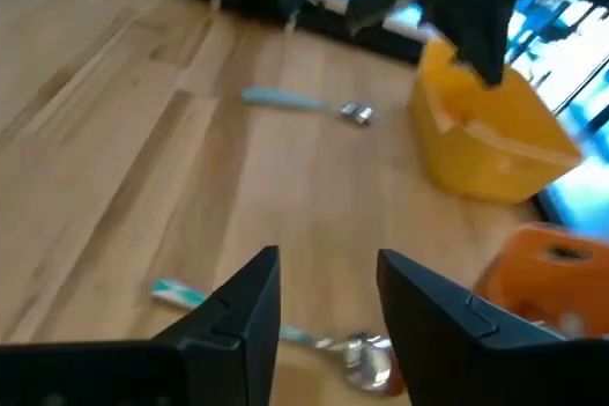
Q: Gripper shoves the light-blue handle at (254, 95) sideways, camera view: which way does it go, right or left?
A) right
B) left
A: B
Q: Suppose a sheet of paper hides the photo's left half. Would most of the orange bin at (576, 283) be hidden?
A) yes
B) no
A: B
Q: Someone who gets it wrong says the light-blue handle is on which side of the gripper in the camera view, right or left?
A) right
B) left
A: A
